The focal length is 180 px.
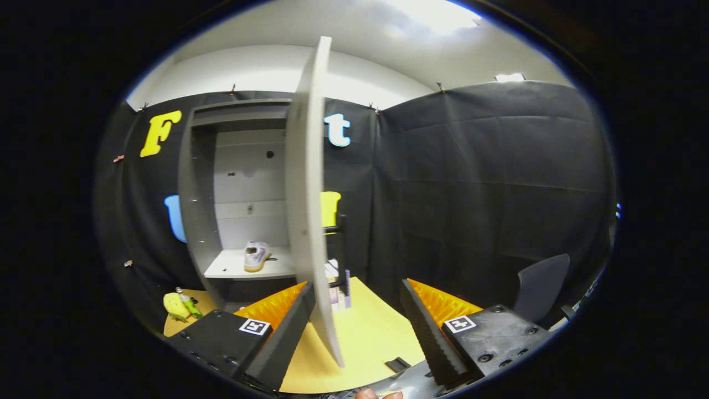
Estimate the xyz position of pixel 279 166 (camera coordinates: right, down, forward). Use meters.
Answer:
(-0.341, -0.199, 0.715)

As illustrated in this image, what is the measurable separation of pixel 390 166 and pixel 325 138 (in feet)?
1.477

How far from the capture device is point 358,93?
1115mm

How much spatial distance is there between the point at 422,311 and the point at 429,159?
912 mm

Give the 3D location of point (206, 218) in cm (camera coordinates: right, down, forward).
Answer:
(-57.0, 5.1, 50.1)

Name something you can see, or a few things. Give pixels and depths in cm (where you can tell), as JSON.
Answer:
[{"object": "white shoe", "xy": [256, 256], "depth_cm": 52.6}, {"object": "yellow tabletop", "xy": [370, 332], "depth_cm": 53.9}, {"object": "grey shoe cabinet", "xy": [199, 182]}, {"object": "small box", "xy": [348, 299], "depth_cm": 70.6}, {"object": "yellow-green toy", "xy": [178, 306]}]

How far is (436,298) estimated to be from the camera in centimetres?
10.2

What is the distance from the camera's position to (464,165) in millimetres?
700

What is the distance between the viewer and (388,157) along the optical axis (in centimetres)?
112.7

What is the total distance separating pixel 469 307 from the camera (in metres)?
0.081

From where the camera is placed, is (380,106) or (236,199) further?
(380,106)

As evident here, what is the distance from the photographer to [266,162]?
2.253 feet

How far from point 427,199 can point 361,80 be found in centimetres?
117.4

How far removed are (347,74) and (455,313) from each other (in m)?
1.591

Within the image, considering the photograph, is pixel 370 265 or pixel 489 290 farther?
pixel 370 265

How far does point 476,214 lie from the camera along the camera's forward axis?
67.7cm

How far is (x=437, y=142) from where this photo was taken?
80.2 cm

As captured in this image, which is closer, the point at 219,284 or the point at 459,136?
the point at 219,284
